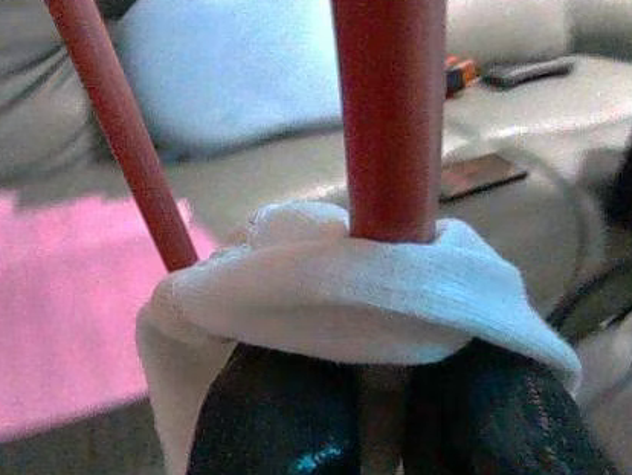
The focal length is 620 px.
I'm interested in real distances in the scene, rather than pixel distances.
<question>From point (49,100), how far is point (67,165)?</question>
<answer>10.7 cm</answer>
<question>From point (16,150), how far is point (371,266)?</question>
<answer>99.7 cm</answer>
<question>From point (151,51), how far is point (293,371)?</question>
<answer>100.8 cm</answer>
